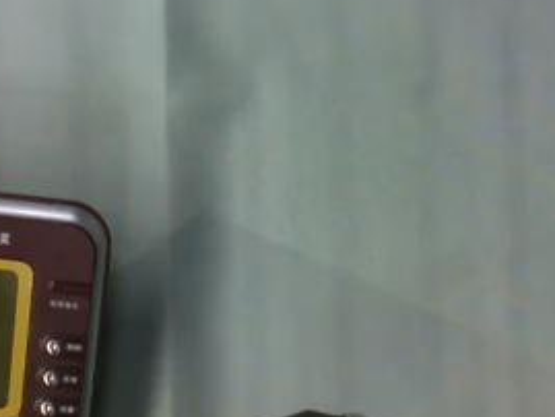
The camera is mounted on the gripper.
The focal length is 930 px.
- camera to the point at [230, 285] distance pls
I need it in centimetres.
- Around 42.6 centimetres.
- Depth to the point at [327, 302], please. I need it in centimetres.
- The point at [327, 302] sits about 43.2 centimetres away.
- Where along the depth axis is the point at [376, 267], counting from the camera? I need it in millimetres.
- It's roughly 434 millimetres from the lens.
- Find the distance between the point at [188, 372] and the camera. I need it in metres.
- Around 0.425 metres.
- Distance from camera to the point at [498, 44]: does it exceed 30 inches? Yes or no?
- No.
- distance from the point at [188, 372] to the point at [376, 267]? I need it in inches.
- Around 3.9 inches, point to point.
